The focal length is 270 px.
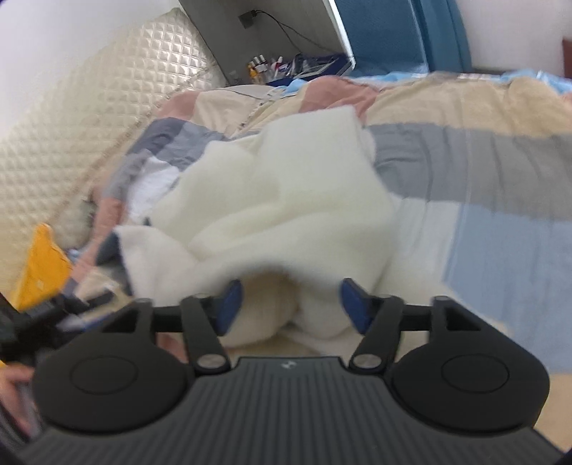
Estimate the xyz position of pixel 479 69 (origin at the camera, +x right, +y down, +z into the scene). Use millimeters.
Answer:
(1347, -1095, 1306)

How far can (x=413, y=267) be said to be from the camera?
0.741 ft

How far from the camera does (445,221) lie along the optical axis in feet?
0.826

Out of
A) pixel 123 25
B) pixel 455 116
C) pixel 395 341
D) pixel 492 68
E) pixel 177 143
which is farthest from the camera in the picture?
pixel 492 68

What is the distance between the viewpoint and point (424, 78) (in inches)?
17.50

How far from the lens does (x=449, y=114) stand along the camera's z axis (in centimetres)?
35.3

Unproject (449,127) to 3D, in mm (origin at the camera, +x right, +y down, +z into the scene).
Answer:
(243, -146, 337)

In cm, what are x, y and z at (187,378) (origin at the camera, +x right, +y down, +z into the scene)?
(-2.4, 3.6, 5.0)

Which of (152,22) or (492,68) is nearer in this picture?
(152,22)

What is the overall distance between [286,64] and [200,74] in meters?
0.458

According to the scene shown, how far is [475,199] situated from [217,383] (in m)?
0.308

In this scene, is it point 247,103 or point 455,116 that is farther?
point 247,103

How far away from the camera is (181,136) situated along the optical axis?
659 mm

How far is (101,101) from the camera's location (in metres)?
0.700

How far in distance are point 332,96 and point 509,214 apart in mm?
425

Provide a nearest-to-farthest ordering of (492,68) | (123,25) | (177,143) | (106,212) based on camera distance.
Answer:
(106,212) < (177,143) < (123,25) < (492,68)

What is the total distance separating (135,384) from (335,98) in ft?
1.874

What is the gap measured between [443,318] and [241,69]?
1.356 meters

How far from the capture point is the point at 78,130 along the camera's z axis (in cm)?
66.7

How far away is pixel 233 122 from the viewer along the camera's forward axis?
0.668 metres

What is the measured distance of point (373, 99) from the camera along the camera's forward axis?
0.467 m

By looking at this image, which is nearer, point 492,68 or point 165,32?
point 165,32

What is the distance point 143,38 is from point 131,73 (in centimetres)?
17.0
